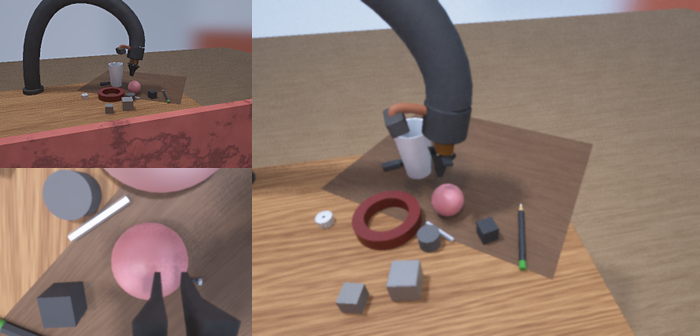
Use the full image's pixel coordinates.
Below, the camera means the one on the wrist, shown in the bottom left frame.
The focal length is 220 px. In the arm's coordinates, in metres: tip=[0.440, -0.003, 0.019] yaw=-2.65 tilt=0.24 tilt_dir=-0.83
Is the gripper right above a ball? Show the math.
Ball: pixel (147, 258)
Going straight down, the gripper lands at: (169, 260)
Error right in the image ≈ -0.012 m
Error up in the image ≈ 0.002 m
Image right, in the arm's axes = (cos(yaw), sin(yaw)) = (cos(-2.65), sin(-2.65)) = (-0.882, -0.472)
Image up, in the arm's axes = (-sin(yaw), cos(yaw)) = (0.472, -0.882)
Move = error right × image right + error up × image up = -0.012 × (-0.882, -0.472) + 0.002 × (0.472, -0.882) = (0.012, 0.004) m
Target = tip + move = (0.440, -0.003) + (0.012, 0.004) = (0.452, 0.001) m
Distance to move = √(0.012² + 0.004²) = 0.013 m
Lined up (within 0.02 m)? 0.013 < 0.02, so yes
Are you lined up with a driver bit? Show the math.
Driver bit: pixel (99, 218)
Going straight down, the gripper lands at: (169, 260)
Error right in the image ≈ -0.055 m
Error up in the image ≈ 0.019 m
Image right, in the arm's axes = (cos(yaw), sin(yaw)) = (cos(-2.65), sin(-2.65)) = (-0.882, -0.472)
Image up, in the arm's axes = (-sin(yaw), cos(yaw)) = (0.472, -0.882)
Move = error right × image right + error up × image up = -0.055 × (-0.882, -0.472) + 0.019 × (0.472, -0.882) = (0.057, 0.009) m
Target = tip + move = (0.440, -0.003) + (0.057, 0.009) = (0.497, 0.006) m
Distance to move = √(0.057² + 0.009²) = 0.058 m
Lined up (within 0.02 m)? 0.058 ≥ 0.02, so no
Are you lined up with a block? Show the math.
Block: pixel (62, 304)
Going straight down, the gripper lands at: (169, 260)
Error right in the image ≈ -0.084 m
Error up in the image ≈ -0.048 m
Image right, in the arm's axes = (cos(yaw), sin(yaw)) = (cos(-2.65), sin(-2.65)) = (-0.882, -0.472)
Image up, in the arm's axes = (-sin(yaw), cos(yaw)) = (0.472, -0.882)
Move = error right × image right + error up × image up = -0.084 × (-0.882, -0.472) + (-0.048) × (0.472, -0.882) = (0.051, 0.082) m
Target = tip + move = (0.440, -0.003) + (0.051, 0.082) = (0.491, 0.079) m
Distance to move = √(0.051² + 0.082²) = 0.097 m
Lined up (within 0.02 m)? 0.097 ≥ 0.02, so no
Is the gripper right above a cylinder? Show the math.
Cylinder: pixel (71, 194)
Going straight down, the gripper lands at: (169, 260)
Error right in the image ≈ -0.070 m
Error up in the image ≈ 0.040 m
Image right, in the arm's axes = (cos(yaw), sin(yaw)) = (cos(-2.65), sin(-2.65)) = (-0.882, -0.472)
Image up, in the arm's axes = (-sin(yaw), cos(yaw)) = (0.472, -0.882)
Move = error right × image right + error up × image up = -0.070 × (-0.882, -0.472) + 0.040 × (0.472, -0.882) = (0.081, -0.002) m
Target = tip + move = (0.440, -0.003) + (0.081, -0.002) = (0.521, -0.005) m
Distance to move = √(0.081² + (-0.002)²) = 0.081 m
Lined up (within 0.02 m)? 0.081 ≥ 0.02, so no
